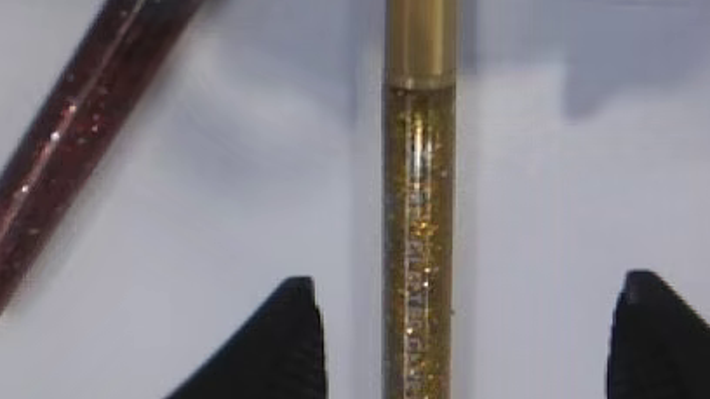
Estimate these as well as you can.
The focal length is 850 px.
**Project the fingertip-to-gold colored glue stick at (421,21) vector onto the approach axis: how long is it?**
4.8 cm.

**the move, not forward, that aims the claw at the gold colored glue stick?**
Left: 0.6 cm / up: 2.6 cm.

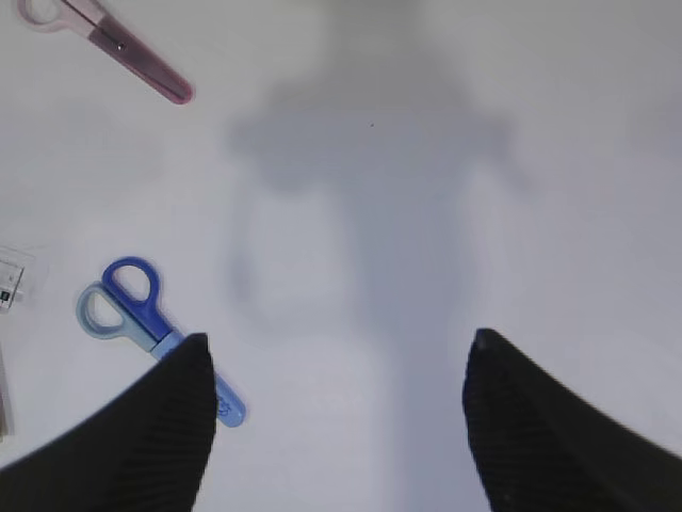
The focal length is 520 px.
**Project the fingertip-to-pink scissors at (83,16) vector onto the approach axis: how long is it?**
25.0 cm.

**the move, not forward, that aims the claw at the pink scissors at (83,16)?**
Left: 14.9 cm / up: 6.2 cm.

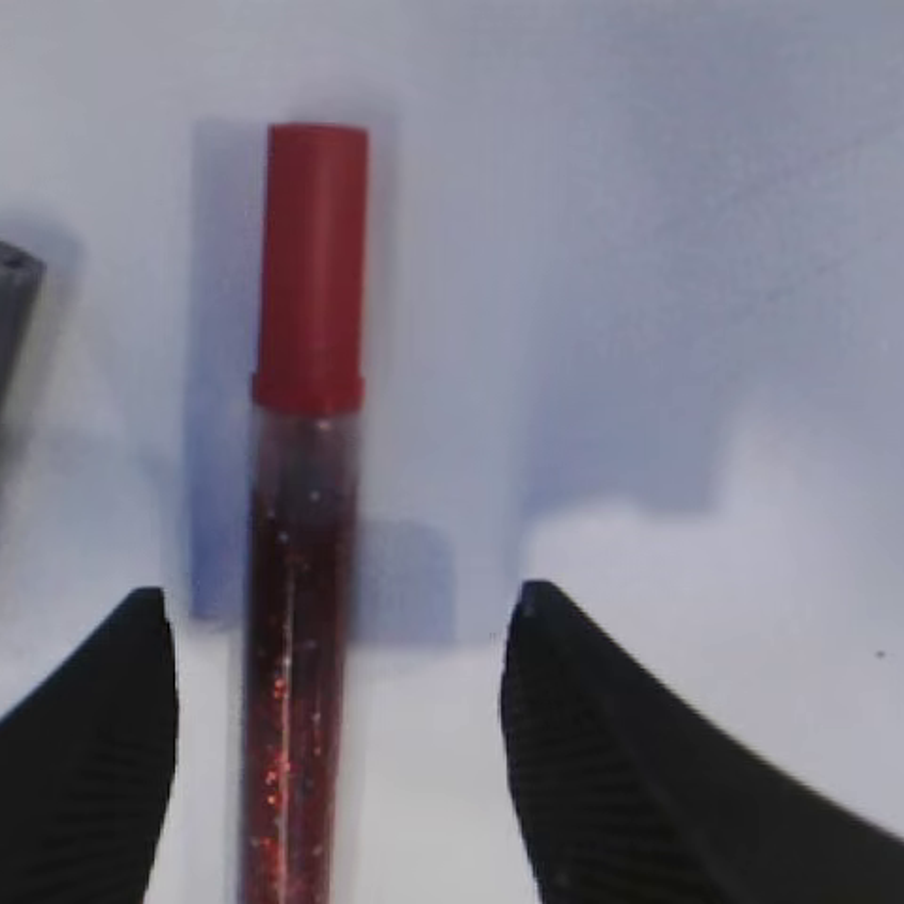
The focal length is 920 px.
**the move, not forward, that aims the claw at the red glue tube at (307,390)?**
Left: 0.3 cm / up: 3.1 cm.

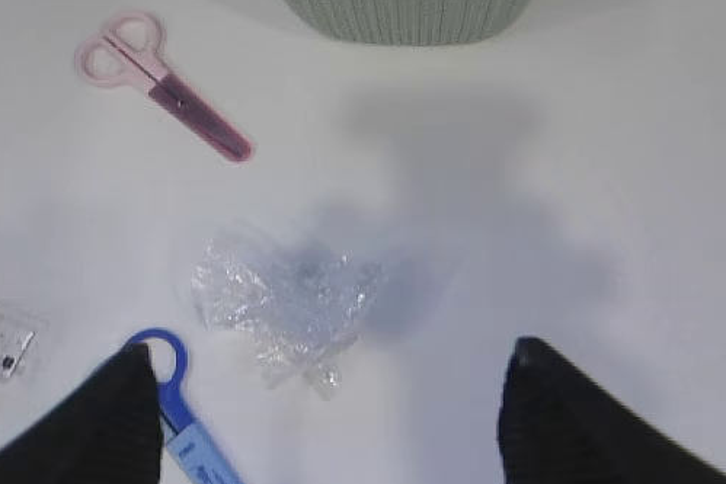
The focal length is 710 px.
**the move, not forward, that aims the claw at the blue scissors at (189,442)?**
Left: 6.2 cm / down: 16.6 cm.

